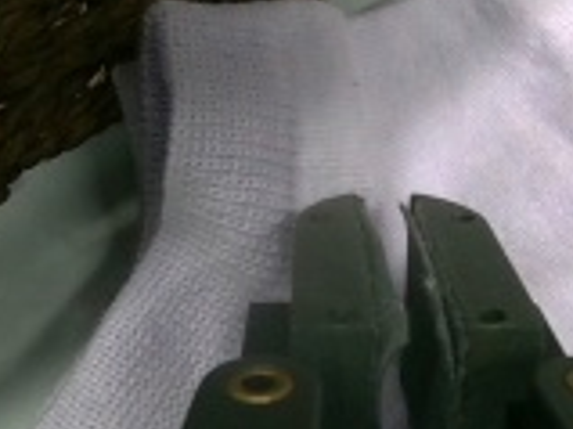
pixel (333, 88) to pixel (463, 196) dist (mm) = 23
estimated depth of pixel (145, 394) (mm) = 83
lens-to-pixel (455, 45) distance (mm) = 112
